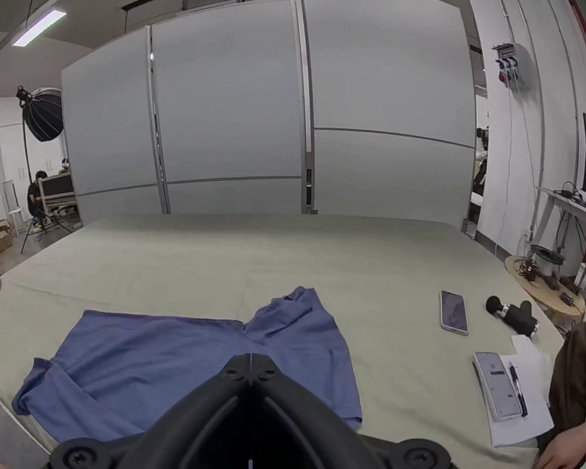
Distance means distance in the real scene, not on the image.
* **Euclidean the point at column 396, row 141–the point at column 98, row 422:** 1793 millimeters
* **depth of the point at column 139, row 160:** 1503 millimeters
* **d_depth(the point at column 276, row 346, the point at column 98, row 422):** 209 millimeters
